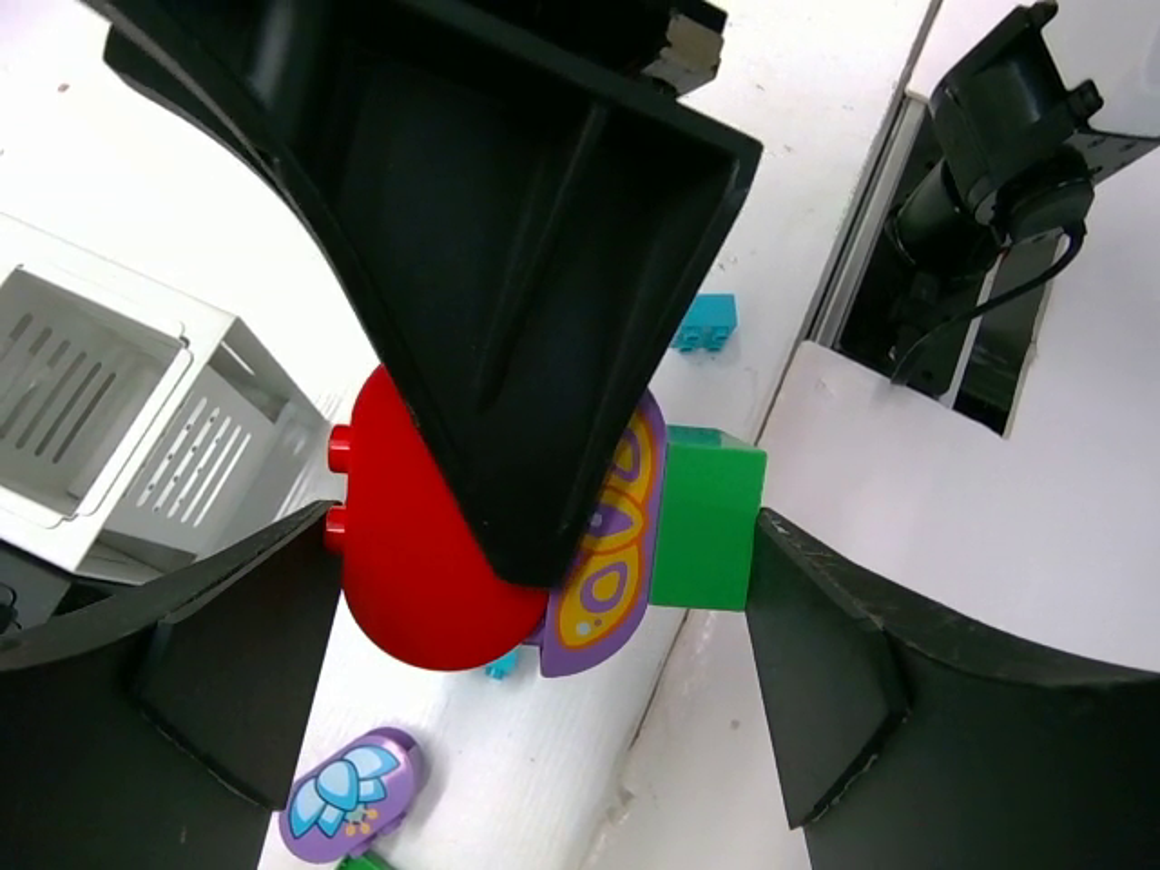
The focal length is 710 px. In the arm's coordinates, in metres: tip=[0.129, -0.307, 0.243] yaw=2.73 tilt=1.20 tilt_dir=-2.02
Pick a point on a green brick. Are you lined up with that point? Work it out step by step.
Green brick: pixel (715, 472)
Going straight down, the gripper lands at: (540, 521)
Offset right in the image ≈ 0.031 m
Offset up in the image ≈ 0.006 m
Image right, in the arm's axes = (cos(yaw), sin(yaw)) = (cos(2.73), sin(2.73)) = (-0.916, 0.400)
Image up, in the arm's axes = (-sin(yaw), cos(yaw)) = (-0.400, -0.916)
Move = offset right × image right + offset up × image up = 0.031 × (-0.916, 0.400) + 0.006 × (-0.400, -0.916) = (-0.031, 0.007) m
Goal = tip + move = (0.129, -0.307) + (-0.031, 0.007) = (0.098, -0.300) m
Distance to move = √((-0.031)² + 0.007²) = 0.032 m
Lined up (within 0.02 m)? 0.032 ≥ 0.02, so no
